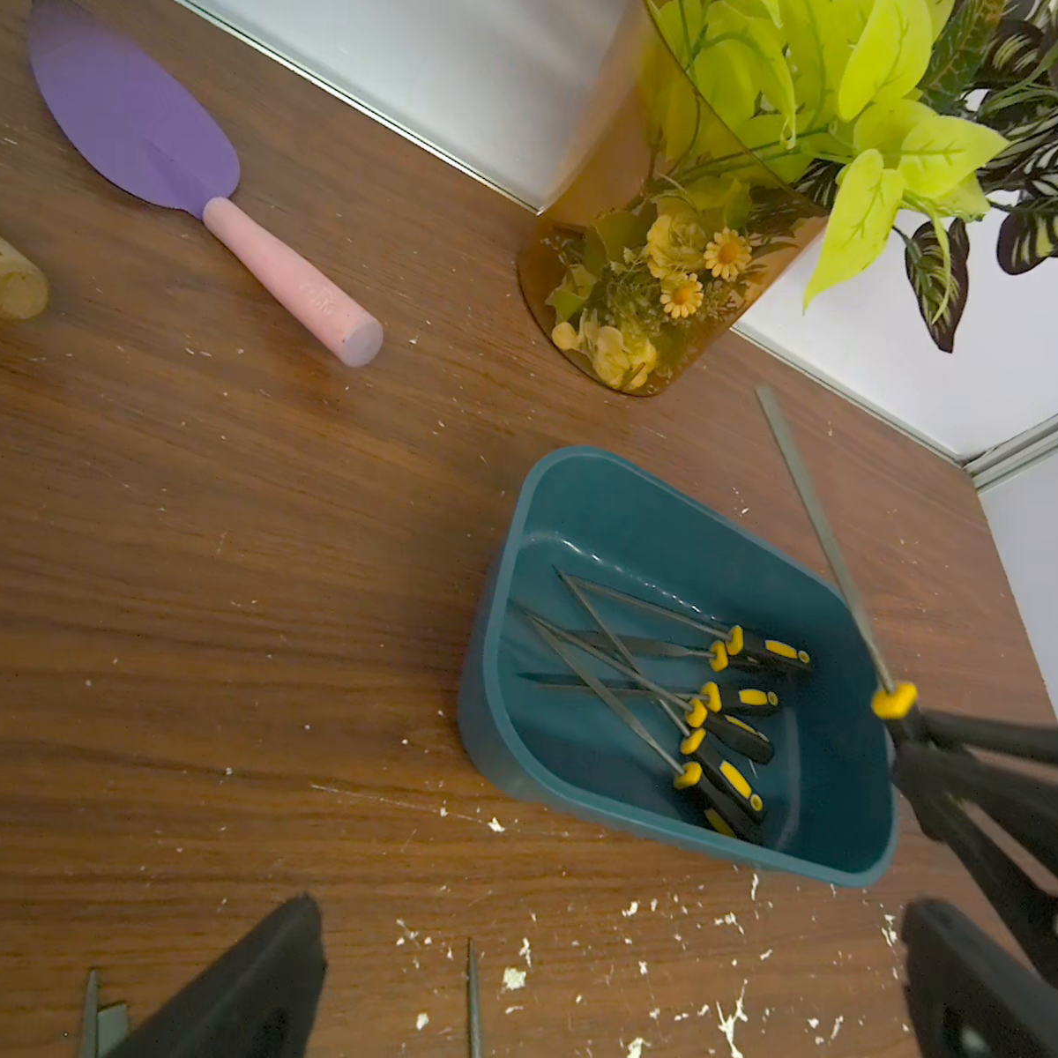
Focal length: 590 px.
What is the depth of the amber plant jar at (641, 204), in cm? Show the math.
Physical size ≈ 15.9 cm
Opposite edges: (534, 315), (723, 122)
Size in the image = √((723 - 534)² + (315 - 122)²) = 270 px
Depth = focal length · physical size / size in the image = 590 · 15.9 / 270 = 34.7 cm
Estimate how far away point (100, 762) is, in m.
0.203
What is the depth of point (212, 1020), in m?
0.071
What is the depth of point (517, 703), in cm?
29.3
